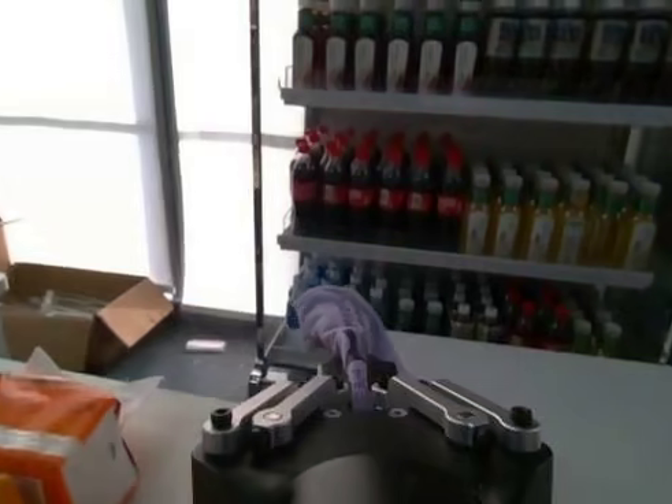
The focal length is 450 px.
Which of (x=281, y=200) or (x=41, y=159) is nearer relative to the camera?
(x=281, y=200)

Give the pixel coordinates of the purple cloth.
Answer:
(342, 322)

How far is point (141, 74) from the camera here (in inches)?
69.86

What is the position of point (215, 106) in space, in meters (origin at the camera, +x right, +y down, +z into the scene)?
(-0.474, -0.571, 1.771)

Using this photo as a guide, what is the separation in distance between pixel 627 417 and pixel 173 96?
1.778 metres

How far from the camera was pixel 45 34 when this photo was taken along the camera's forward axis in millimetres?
1817

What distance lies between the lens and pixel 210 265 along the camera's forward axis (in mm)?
2019

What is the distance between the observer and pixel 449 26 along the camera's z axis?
0.999 metres

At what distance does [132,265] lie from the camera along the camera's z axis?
2111 millimetres

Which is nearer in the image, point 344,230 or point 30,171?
point 344,230

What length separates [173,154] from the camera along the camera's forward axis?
1.839 metres

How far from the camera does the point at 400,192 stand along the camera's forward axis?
3.607 feet

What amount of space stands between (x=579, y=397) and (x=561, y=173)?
0.734 metres

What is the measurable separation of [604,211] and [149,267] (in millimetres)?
1816

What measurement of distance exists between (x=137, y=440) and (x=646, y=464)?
19.32 inches

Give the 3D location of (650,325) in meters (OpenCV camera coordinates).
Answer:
(0.748, 0.174, 1.074)

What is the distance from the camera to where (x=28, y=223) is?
213.2 cm

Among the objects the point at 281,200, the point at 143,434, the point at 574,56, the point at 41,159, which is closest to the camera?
the point at 143,434
